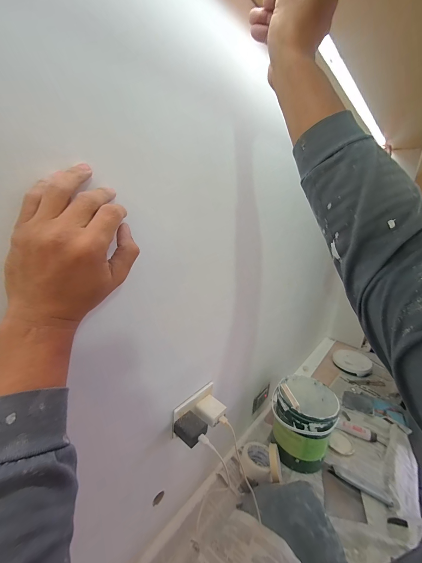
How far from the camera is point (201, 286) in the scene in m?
0.495

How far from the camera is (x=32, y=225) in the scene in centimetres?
19.7

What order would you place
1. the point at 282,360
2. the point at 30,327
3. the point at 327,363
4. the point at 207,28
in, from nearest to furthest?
the point at 30,327 < the point at 207,28 < the point at 282,360 < the point at 327,363

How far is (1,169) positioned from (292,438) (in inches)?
35.67

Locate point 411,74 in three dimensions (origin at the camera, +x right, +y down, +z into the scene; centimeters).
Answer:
(45.8, -47.2, 52.7)

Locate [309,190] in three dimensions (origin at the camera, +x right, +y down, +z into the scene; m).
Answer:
(0.127, -0.116, 0.297)

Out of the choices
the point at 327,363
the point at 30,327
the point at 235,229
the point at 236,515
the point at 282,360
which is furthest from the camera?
the point at 327,363

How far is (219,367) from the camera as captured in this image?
1.862 feet

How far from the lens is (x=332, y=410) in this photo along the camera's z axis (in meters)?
0.741

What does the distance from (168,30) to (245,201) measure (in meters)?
0.269

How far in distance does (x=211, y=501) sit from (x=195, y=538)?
78mm

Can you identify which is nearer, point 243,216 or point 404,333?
point 404,333

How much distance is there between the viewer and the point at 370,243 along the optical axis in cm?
25.1

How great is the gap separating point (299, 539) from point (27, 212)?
2.513 ft

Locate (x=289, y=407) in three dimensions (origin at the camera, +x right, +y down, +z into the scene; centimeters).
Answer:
(22.7, 36.4, 66.6)

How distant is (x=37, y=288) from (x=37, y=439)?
4.58 inches

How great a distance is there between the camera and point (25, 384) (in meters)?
0.178

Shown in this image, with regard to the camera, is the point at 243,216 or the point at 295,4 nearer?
the point at 295,4

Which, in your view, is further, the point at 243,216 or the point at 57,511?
the point at 243,216

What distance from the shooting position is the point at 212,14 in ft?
0.986

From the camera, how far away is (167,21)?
27.5 centimetres

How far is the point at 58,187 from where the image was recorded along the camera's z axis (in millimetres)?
202

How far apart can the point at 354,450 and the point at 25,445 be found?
1.001 m
